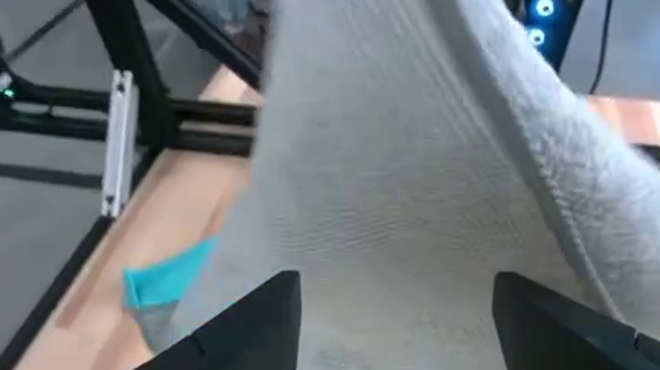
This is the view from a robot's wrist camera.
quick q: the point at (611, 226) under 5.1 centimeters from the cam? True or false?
false
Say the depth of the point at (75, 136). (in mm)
627 millimeters
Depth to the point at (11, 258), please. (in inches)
61.4 inches
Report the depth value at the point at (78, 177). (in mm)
1809 millimeters
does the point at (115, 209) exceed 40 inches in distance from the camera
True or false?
false
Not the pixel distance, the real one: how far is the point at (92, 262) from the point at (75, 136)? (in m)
0.206 meters
